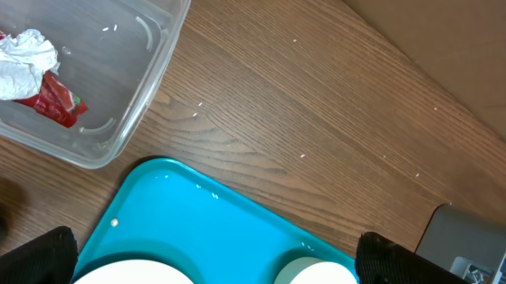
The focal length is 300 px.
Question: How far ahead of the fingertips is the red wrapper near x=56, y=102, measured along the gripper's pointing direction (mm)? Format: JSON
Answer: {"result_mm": 212}

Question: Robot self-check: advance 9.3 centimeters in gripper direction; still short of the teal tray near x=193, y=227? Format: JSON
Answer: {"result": true}

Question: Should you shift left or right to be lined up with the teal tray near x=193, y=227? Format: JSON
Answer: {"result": "left"}

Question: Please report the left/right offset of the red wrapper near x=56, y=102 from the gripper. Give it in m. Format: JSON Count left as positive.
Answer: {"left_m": 0.163}

